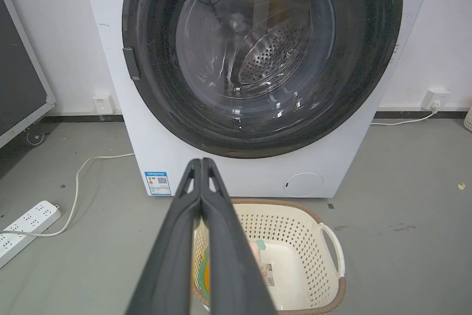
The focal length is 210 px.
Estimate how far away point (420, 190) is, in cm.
70.3
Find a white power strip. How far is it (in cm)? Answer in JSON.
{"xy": [8, 244], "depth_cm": 60.7}
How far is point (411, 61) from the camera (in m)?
0.889
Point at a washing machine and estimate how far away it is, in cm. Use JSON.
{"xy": [250, 78], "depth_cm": 48.2}
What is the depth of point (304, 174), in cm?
61.1
